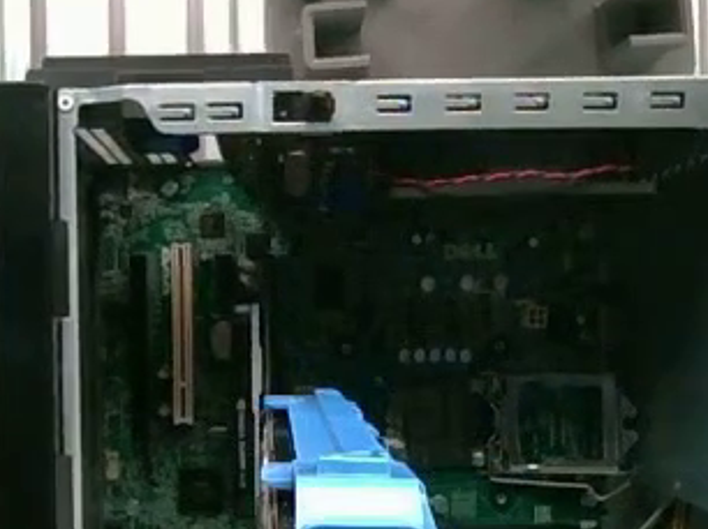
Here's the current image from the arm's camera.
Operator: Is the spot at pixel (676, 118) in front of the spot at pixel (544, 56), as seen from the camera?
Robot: yep
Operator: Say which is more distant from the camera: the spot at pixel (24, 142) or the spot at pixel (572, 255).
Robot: spot at pixel (572, 255)
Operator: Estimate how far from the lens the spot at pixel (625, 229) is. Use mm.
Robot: 446
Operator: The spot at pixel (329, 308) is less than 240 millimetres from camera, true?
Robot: nope
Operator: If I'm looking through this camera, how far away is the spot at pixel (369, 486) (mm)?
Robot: 126
